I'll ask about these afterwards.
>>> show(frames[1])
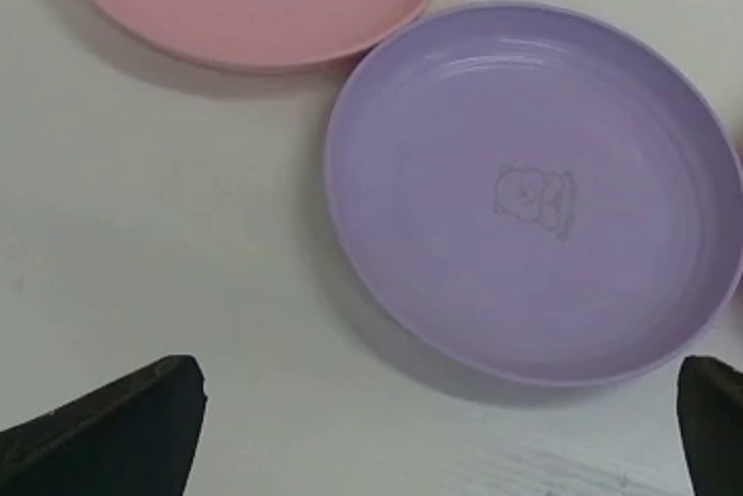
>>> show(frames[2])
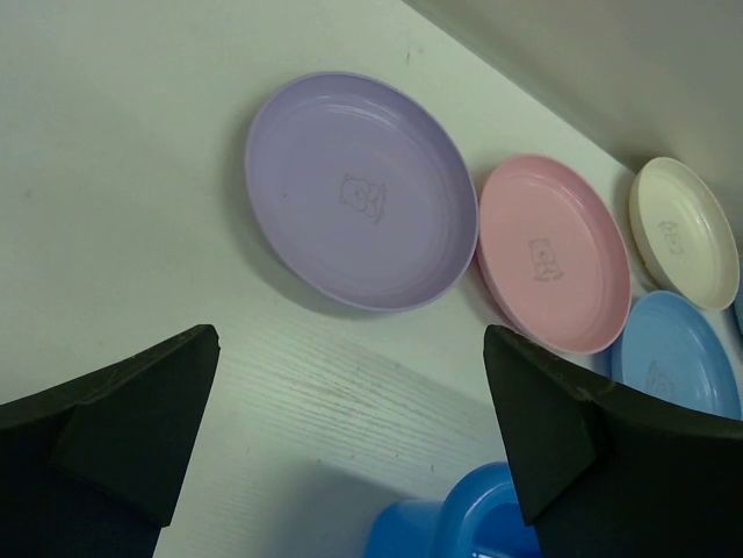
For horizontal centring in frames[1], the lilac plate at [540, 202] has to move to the left.
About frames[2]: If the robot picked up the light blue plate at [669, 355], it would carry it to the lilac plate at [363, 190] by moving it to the left in the frame.
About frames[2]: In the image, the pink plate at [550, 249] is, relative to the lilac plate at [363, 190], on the right.
